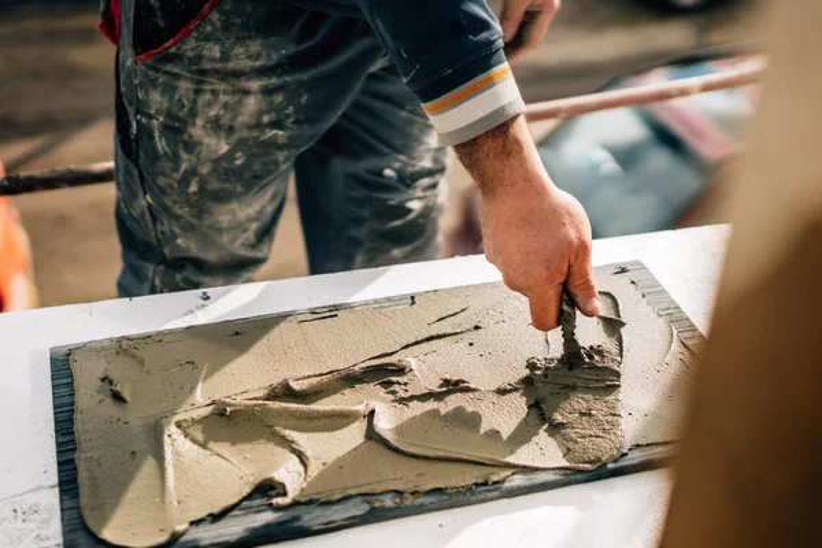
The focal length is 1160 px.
The depth at the point at (765, 132) is 24.4 in.
The point at (408, 47) has a depth from the camera of 42.2 in.
Straight-line distance, the metal pipe seen at (645, 95) to the shirt cuff seen at (476, 102): 27.2 in.
Given the shirt cuff and the metal pipe seen at (645, 95), the farther one from the lens is the metal pipe.
Seen from the camera, the point at (147, 11) lies at a depth of 49.7 in.
